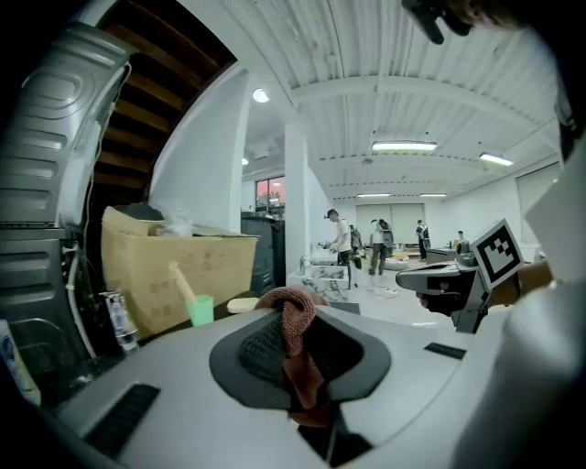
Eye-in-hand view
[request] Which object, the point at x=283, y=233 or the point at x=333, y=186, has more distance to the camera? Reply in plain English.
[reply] The point at x=333, y=186 is deeper.
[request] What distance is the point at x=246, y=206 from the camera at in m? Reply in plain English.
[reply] It's 7.14 m away.
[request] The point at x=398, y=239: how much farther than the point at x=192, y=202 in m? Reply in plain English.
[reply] My estimate is 4.22 m.
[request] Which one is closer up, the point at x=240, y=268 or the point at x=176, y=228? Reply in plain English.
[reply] The nearer one is the point at x=176, y=228.
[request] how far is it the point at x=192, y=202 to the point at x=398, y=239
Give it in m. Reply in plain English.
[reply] I get 6.71 m.
